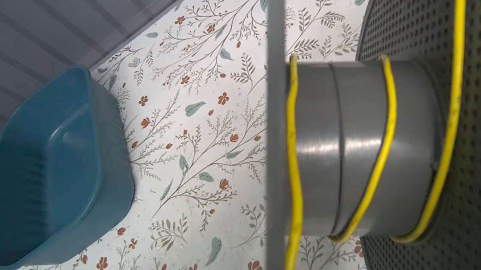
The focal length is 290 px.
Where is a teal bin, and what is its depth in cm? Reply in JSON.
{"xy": [64, 184], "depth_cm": 41.9}
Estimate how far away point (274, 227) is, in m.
0.07
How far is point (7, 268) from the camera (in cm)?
30.3
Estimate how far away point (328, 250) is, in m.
0.26
